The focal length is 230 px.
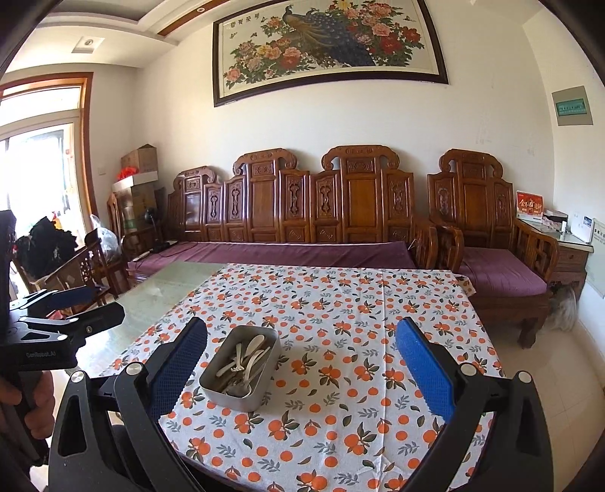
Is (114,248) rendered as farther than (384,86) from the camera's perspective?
Yes

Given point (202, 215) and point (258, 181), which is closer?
point (258, 181)

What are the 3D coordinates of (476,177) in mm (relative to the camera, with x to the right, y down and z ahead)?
(1180, -523, 1176)

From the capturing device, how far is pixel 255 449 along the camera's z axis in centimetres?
28.9

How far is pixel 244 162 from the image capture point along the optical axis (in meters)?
1.653

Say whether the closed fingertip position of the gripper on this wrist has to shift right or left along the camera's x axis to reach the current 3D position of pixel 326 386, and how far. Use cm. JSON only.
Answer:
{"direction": "right", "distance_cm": 5.1}

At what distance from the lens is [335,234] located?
1.548 meters

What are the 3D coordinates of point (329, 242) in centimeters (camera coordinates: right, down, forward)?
(18.9, -8.5, 155.5)

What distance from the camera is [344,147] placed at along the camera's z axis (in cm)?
141.7

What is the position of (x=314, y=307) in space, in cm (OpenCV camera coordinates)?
(4.1, 15.7, 69.7)

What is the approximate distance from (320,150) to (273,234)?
689 mm

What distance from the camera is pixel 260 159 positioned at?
1612 mm

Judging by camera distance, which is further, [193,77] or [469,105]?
[193,77]

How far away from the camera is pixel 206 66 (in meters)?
1.441

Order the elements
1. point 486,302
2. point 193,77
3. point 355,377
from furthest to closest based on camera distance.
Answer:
1. point 193,77
2. point 486,302
3. point 355,377

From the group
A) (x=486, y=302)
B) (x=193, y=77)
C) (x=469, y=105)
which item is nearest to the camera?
(x=486, y=302)

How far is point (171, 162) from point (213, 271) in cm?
158.8

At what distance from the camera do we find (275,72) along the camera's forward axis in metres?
1.341

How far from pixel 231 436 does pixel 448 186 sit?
1648 millimetres

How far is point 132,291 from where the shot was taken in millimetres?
858

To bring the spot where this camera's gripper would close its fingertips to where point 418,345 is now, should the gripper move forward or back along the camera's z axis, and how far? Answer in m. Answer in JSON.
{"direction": "back", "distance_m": 0.039}

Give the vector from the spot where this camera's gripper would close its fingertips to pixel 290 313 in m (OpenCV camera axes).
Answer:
(-0.034, 0.135, 0.542)

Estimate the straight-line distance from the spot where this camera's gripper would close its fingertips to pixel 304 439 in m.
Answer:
0.331

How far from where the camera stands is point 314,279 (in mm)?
860

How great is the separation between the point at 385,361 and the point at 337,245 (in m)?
1.074

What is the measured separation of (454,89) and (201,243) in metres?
2.314

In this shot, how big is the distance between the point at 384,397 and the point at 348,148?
1441 millimetres
